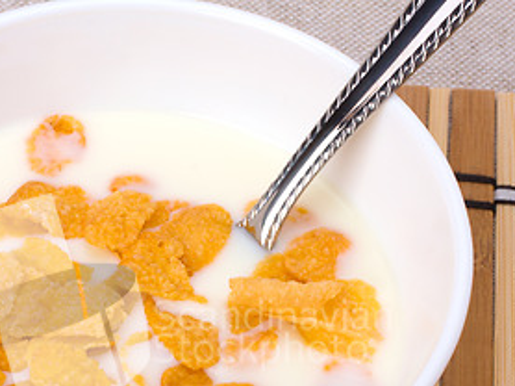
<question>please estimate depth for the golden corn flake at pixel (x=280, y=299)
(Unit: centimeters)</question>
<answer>35.3</answer>
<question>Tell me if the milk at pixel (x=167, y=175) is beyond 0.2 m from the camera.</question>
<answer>Yes</answer>
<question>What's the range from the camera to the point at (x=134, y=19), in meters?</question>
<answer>0.383</answer>
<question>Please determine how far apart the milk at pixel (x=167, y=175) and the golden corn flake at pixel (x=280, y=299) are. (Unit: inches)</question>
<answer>2.0</answer>
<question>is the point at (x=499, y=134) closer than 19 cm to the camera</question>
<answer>No</answer>
